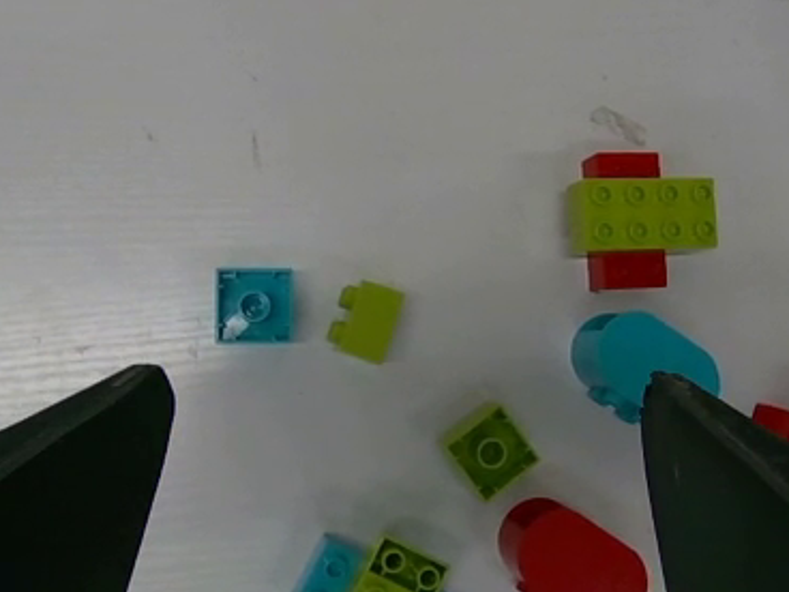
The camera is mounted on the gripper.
Query: In this photo, would you say the red lego near (571,567) is down or up from the small green brick near (629,213)?
Result: Down
Query: Which direction should the gripper move sideways to line up with the red lego near (571,567)?
Result: Right
Query: which way sideways does the small green brick near (629,213) need to go in the picture to line up with the gripper?
Result: Left
